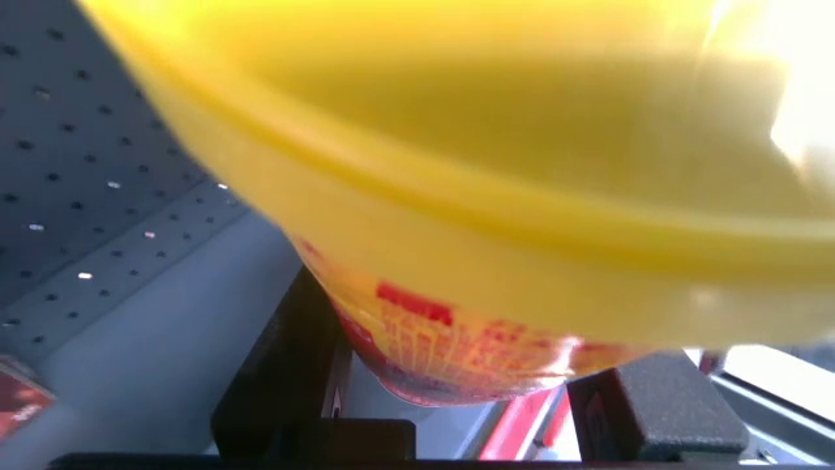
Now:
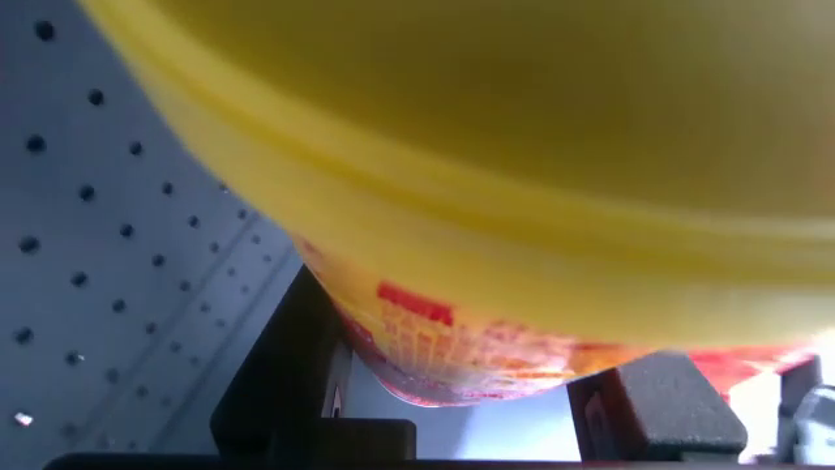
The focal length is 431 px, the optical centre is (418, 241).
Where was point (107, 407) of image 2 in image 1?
[154, 215]
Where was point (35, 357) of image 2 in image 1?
[128, 158]
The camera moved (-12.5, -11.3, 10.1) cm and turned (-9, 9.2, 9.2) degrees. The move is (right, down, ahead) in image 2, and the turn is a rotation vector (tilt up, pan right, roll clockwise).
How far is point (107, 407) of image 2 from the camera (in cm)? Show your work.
Same point in image 1: (154, 215)
Lens distortion: small
Without the rotation = (154, 215) rotated by (9, -9.2, -9.2) degrees = (36, 194)
Parallax in y = 194 - 407 = -213 px
Pixels from centre = 194 - 241 = -47 px
Depth = (focal length * move down - pixels from centre * move ahead) / parallax = (431 * (-11.3) - (-47) * 10.1) / (-213) = (-4870.3 - (-474.7)) / (-213) = -4395.6 / (-213) = 20.6 cm
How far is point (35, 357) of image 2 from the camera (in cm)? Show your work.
Same point in image 1: (128, 158)
Lens distortion: small
Without the rotation = (128, 158) rotated by (9, -9.2, -9.2) degrees = (-18, 131)
Parallax in y = 131 - 357 = -226 px
Pixels from centre = 131 - 241 = -110 px
Depth = (focal length * move down - pixels from centre * move ahead) / parallax = (431 * (-11.3) - (-110) * 10.1) / (-226) = (-4870.3 - (-1111)) / (-226) = -3759.3 / (-226) = 16.6 cm
